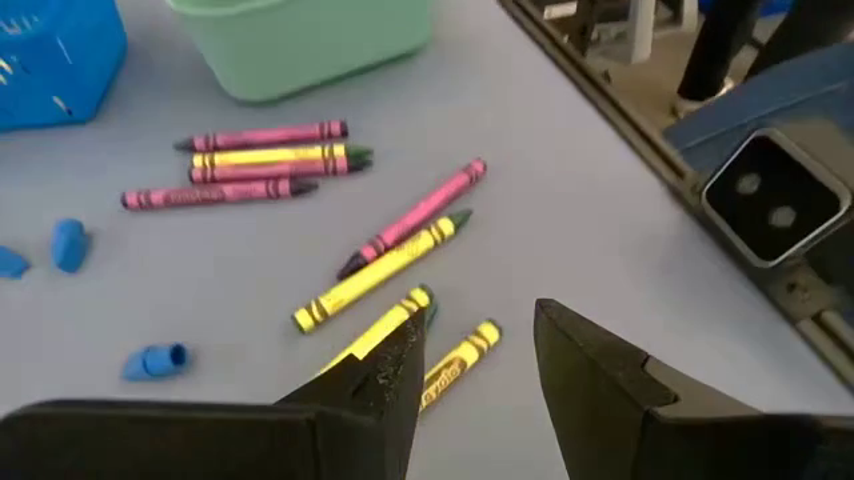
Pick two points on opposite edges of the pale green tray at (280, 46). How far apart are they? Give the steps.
Actual size: about 12.6 cm
Opposite edges: (200, 50), (412, 50)
Size in the image = 412 - 200 = 212 px
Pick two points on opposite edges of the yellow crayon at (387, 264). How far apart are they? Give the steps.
Actual size: about 9.0 cm
Opposite edges: (298, 324), (470, 210)
Size in the image = sqrt((470 - 298)^2 + (324 - 210)^2) = 206 px
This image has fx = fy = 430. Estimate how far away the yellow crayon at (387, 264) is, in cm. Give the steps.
Distance = focal length * actual size / size in the image = 430 * 9.0 / 206 = 18.8 cm
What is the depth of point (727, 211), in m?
0.182
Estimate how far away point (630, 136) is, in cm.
23.8
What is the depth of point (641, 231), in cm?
20.1
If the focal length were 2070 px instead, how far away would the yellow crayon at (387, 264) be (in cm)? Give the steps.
Distance = focal length * actual size / size in the image = 2070 * 9.0 / 206 = 90.4 cm
